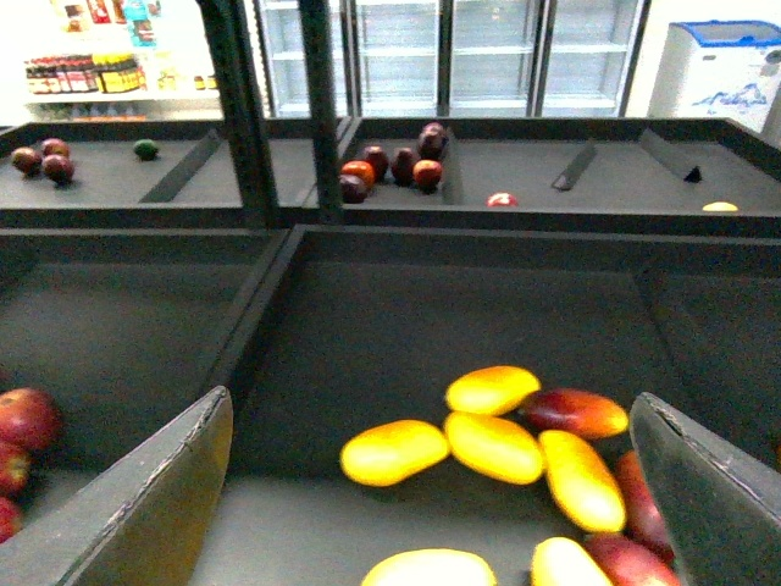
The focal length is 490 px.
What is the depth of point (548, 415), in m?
0.569
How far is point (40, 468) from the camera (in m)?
0.570
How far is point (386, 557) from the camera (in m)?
0.474
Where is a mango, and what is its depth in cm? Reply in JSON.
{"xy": [394, 451], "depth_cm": 53.4}
